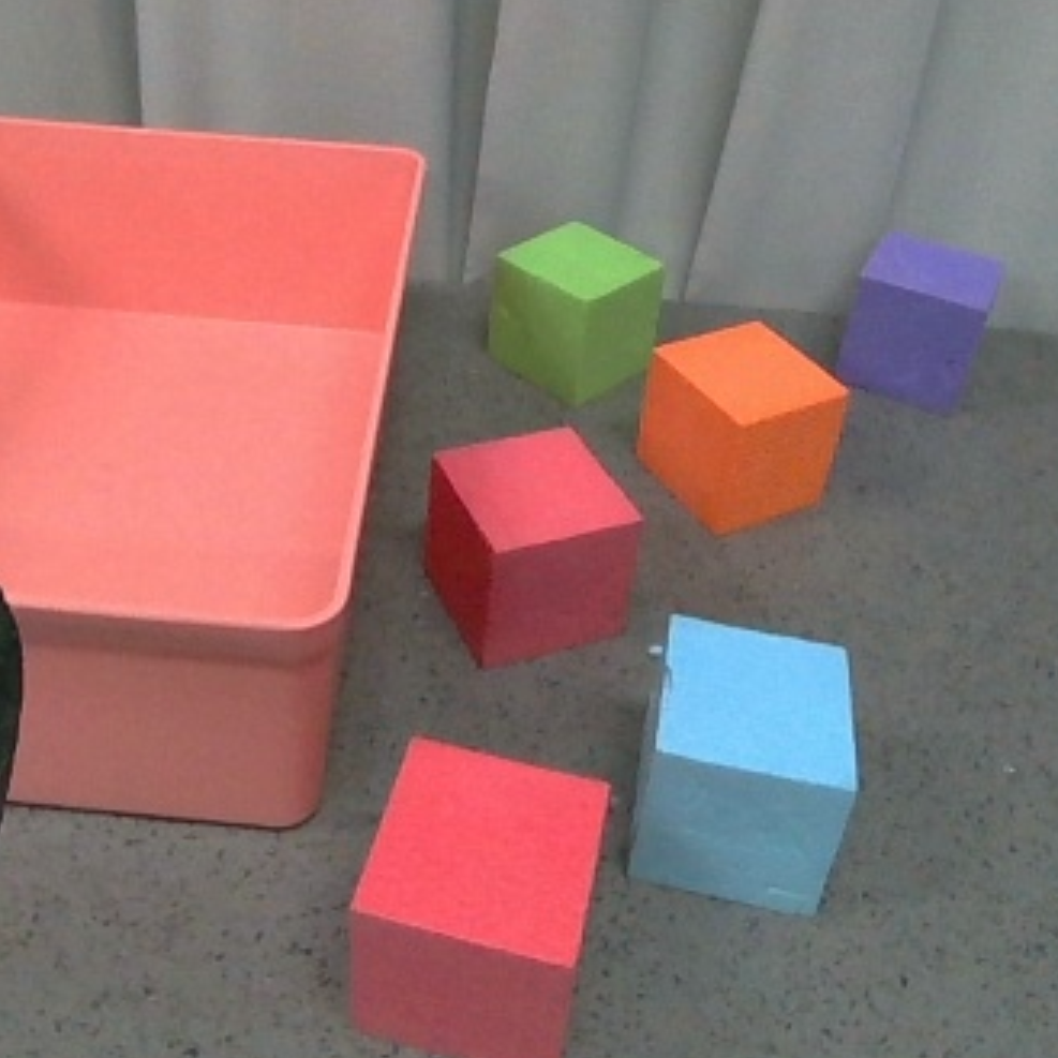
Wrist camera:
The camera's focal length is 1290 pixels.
(1) How wide must the gripper open to fit around the purple cube at (927, 297)? No need to be exact.
Solution: 6 centimetres
(2) How much is the width of the orange cube at (741, 426)? No need to be exact.
Solution: 8 centimetres
(3) Compare the depth of the green cube at (577, 291) and the orange cube at (741, 426); which is closer to the camera?
Solution: The orange cube
(4) Give me the range from the camera to the coral bin. No need to be exact.
Solution: 64 centimetres
